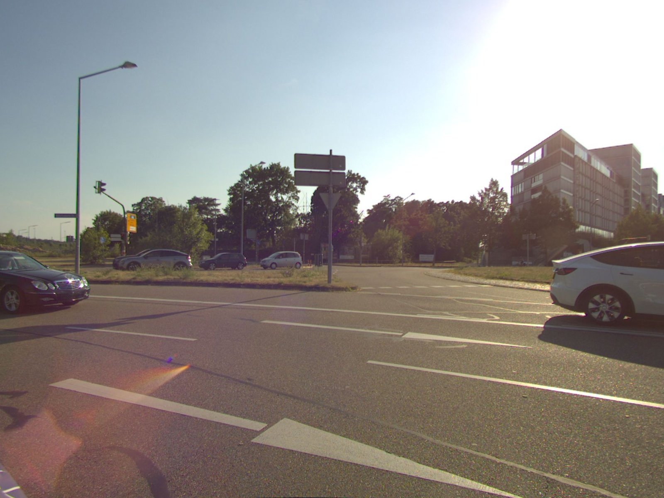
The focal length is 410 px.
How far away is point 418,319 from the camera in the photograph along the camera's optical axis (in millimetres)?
9328

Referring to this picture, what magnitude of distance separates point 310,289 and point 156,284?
6.39 m

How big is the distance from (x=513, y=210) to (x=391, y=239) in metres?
22.1

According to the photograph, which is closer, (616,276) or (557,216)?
(616,276)

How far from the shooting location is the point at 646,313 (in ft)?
26.5

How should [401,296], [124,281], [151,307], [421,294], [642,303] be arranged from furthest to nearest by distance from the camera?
1. [124,281]
2. [421,294]
3. [401,296]
4. [151,307]
5. [642,303]

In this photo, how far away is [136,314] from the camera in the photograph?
32.1 ft

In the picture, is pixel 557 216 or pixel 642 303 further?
pixel 557 216

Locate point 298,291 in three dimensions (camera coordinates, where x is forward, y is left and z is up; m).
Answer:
(14.84, 1.21, -1.49)

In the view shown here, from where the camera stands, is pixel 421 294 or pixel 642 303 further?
pixel 421 294

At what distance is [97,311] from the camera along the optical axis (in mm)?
10228

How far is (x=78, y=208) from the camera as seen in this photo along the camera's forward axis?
63.7ft

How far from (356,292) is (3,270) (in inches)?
422

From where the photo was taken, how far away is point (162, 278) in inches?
762

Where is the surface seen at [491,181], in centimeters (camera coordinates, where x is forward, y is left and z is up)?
(6648, -2487, 1022)

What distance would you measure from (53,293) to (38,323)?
184cm

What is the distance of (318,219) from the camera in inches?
2867

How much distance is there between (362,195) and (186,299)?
2373 inches

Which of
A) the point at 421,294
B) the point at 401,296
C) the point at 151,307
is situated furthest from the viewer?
the point at 421,294

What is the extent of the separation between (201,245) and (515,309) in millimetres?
41715

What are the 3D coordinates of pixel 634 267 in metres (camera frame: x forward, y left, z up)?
(8.30, -5.76, -0.34)

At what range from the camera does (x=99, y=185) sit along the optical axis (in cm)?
2721

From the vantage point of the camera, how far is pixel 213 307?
1116cm
